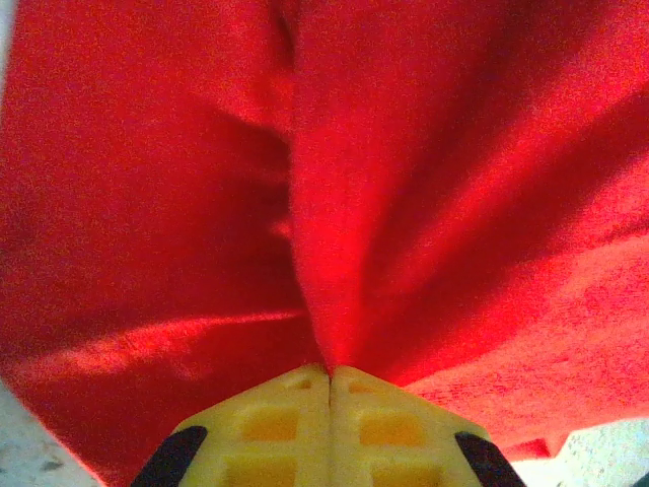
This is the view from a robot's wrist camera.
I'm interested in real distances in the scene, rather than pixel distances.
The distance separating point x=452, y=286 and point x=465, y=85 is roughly 6.4 centimetres.
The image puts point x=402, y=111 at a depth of 12.0 centimetres.
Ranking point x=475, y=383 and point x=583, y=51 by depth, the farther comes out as point x=475, y=383.
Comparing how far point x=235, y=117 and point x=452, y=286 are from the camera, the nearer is point x=235, y=117.
